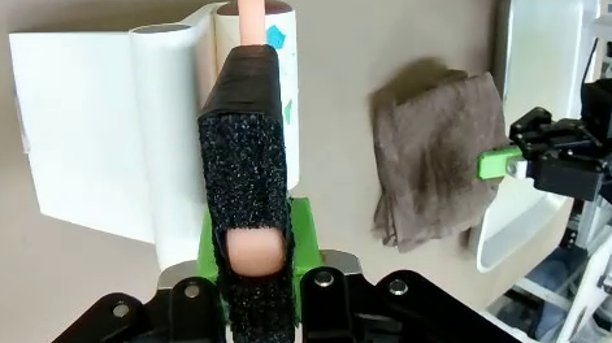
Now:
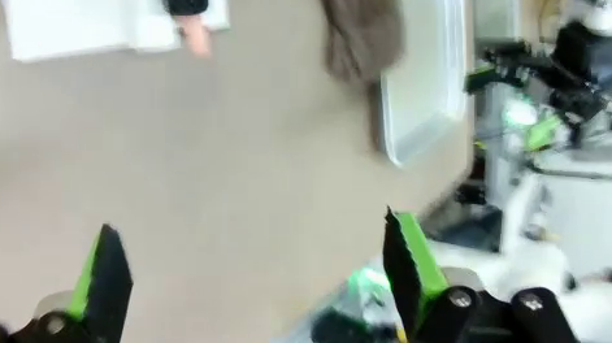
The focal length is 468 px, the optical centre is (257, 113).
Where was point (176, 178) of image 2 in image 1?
hidden
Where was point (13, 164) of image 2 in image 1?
[41, 306]
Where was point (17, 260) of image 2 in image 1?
out of view
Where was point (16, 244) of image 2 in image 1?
out of view
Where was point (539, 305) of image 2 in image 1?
on the gripper
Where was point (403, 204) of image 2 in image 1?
[479, 294]
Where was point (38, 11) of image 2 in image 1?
[59, 175]
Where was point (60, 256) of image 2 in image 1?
out of view
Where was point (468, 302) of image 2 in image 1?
on the gripper
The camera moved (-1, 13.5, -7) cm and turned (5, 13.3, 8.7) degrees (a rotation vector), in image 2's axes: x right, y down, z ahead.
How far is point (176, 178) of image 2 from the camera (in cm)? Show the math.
Match in image 1: hidden, so can't triangulate
Depth ≈ 38.6 cm
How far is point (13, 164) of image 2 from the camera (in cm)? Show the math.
Match in image 1: (41, 306)
Lens distortion: too large to triangulate
Depth ≈ 28.3 cm
